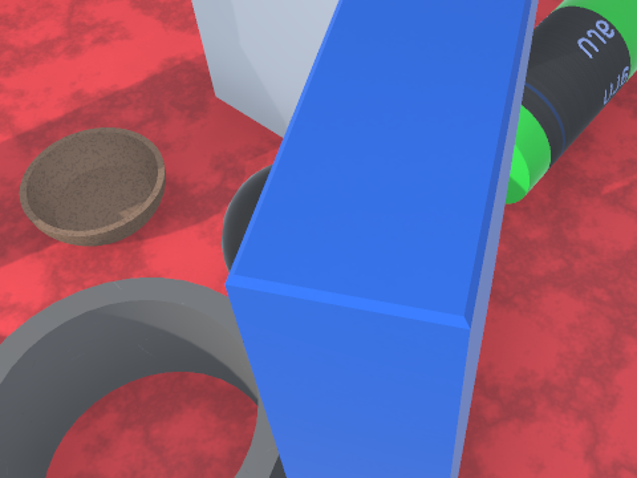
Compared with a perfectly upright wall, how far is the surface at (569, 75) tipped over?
About 60°

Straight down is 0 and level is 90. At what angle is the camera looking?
About 36°

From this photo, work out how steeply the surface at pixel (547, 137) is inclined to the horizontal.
About 58°

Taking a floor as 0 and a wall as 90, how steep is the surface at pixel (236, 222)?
About 49°

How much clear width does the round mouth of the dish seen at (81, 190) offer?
About 2 in

